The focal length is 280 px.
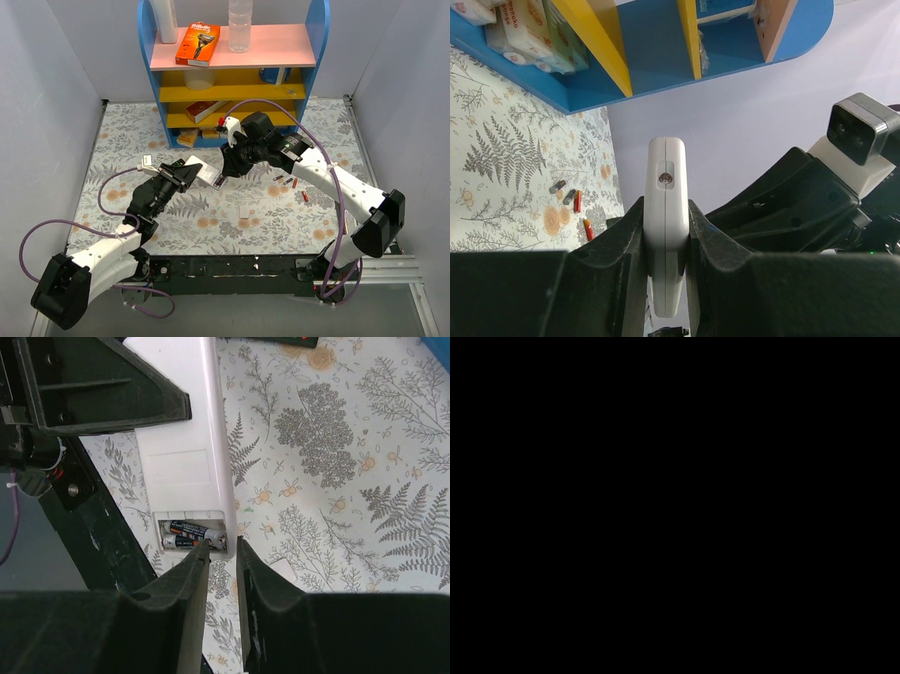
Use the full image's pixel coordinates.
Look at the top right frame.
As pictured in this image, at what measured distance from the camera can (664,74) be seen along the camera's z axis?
52.5 cm

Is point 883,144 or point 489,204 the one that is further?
point 489,204

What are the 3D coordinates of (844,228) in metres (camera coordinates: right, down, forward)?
(0.133, 0.044, 0.206)

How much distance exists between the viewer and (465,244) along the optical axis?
0.877 feet

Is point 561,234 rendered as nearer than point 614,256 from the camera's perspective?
No

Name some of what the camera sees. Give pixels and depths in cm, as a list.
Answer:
- remote [665, 210]: 9.8 cm
- loose batteries [577, 201]: 50.4 cm

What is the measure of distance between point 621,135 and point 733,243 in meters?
0.817

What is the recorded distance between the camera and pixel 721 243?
3.35 inches

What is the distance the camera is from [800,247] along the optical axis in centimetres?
21.2

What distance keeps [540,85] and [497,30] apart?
4.70 inches

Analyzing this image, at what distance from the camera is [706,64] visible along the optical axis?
0.465m

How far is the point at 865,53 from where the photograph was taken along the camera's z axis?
0.784 m

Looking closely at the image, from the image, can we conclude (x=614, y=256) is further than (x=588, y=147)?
No

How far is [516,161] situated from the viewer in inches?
14.56

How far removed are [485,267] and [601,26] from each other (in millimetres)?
439

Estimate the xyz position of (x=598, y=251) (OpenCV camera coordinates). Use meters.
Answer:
(-0.020, 0.022, 0.077)

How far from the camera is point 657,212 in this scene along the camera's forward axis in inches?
3.85

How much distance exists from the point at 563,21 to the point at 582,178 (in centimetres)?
28.3
